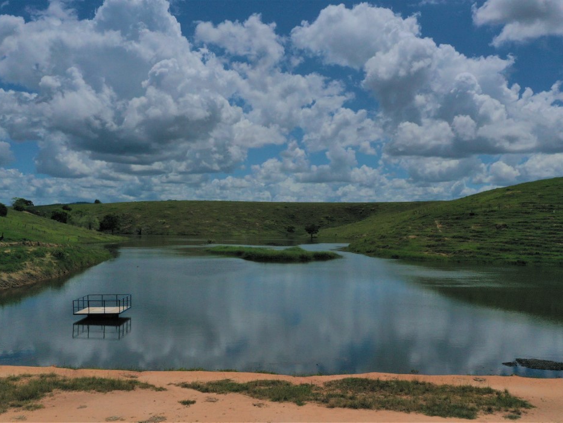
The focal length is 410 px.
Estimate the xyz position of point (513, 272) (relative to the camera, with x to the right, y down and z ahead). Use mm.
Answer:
(37891, 9926, 66287)

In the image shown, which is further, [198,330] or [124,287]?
[124,287]

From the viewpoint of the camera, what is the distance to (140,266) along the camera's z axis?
71.0 metres

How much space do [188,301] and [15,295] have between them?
20.5 meters

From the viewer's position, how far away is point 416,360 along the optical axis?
25.5m

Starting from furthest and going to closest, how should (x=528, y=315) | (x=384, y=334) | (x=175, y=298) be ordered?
(x=175, y=298), (x=528, y=315), (x=384, y=334)

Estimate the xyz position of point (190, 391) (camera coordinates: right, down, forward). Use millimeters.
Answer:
(-4242, 8408, 19184)

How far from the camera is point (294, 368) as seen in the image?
2443cm

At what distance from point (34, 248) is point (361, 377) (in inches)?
2388

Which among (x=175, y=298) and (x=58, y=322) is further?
(x=175, y=298)

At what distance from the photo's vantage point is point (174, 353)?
27.0 metres

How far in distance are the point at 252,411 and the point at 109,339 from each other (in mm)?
18160

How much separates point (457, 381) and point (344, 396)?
702 centimetres

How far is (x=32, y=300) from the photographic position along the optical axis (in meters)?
43.5

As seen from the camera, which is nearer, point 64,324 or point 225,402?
point 225,402

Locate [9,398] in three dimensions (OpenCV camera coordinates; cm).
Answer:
(-1128, 775, 1718)

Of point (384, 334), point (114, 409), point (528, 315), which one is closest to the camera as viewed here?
point (114, 409)

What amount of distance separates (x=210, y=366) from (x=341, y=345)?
9.18 metres

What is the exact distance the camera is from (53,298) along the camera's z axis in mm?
44998

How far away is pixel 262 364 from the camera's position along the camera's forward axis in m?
25.0

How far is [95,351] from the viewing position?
27.6 meters

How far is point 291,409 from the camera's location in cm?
1673

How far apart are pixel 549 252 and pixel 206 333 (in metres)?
75.2
